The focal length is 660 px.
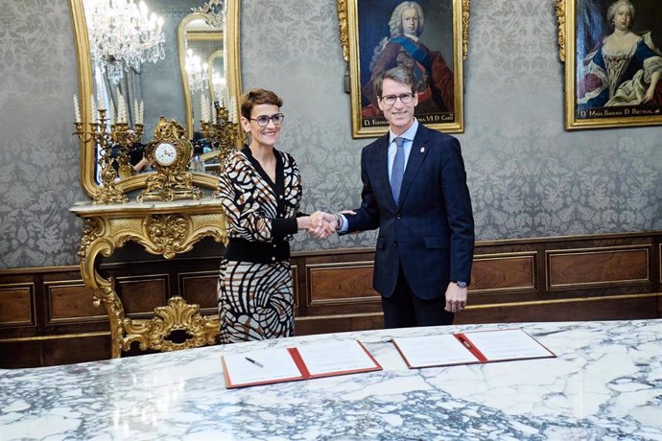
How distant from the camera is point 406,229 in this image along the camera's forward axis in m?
2.88

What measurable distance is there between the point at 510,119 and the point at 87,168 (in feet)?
10.2

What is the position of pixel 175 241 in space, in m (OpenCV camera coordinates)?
(-0.99, 0.13, 4.16)

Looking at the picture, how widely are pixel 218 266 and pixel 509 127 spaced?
2.43 metres

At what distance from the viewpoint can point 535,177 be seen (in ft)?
16.6

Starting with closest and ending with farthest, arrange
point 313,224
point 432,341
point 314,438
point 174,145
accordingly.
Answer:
point 314,438, point 432,341, point 313,224, point 174,145

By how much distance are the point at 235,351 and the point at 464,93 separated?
362 cm

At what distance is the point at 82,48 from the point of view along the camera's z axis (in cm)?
452

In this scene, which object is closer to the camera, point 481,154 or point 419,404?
point 419,404

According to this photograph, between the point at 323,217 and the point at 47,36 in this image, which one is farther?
the point at 47,36

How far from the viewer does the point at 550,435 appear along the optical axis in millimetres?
1210

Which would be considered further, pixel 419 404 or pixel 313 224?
pixel 313 224

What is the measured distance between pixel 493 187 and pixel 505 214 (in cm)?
23

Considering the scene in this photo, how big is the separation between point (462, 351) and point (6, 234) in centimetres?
390

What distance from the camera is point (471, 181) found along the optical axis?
5.02 metres

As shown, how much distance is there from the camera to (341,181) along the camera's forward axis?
4.89m

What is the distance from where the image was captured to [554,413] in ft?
4.28

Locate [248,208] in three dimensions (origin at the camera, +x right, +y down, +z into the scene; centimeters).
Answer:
(-37, -5, 296)

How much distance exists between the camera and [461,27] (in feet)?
15.9

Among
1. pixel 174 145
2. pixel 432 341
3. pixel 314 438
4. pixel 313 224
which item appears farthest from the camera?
pixel 174 145

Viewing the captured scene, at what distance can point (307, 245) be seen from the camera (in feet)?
16.1

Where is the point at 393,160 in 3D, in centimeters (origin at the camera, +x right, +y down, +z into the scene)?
(28, -27, 296)

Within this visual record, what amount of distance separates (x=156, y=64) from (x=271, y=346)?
3.29m
